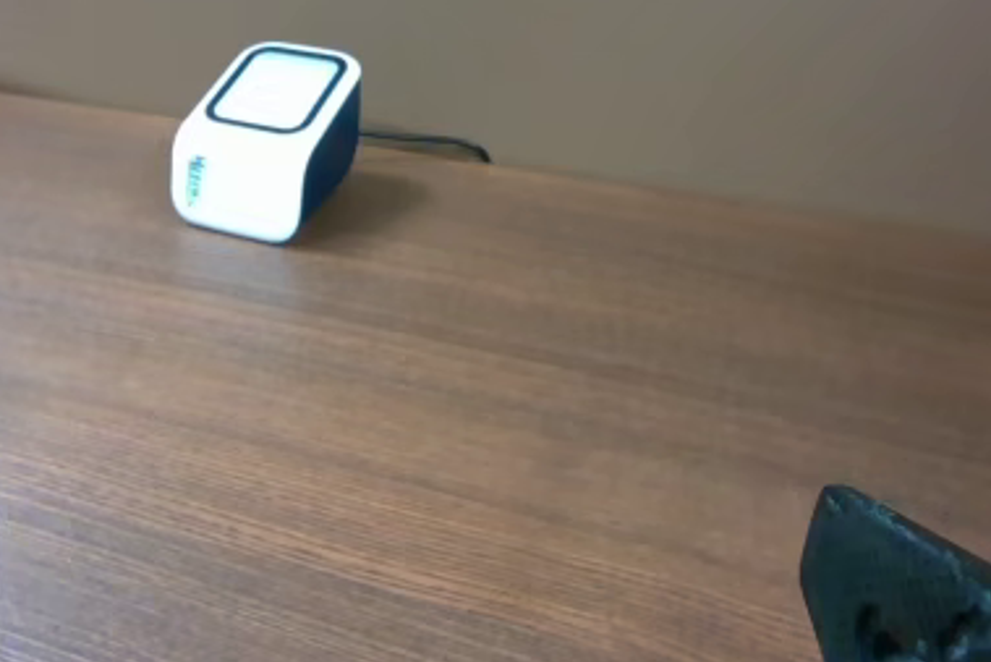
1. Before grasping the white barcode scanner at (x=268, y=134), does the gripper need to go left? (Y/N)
Y
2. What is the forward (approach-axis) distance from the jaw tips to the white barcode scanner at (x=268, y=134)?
Something like 40.5 centimeters.
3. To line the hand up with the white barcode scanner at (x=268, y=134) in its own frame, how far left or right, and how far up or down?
Shift 8.0 centimeters left and 9.5 centimeters down.
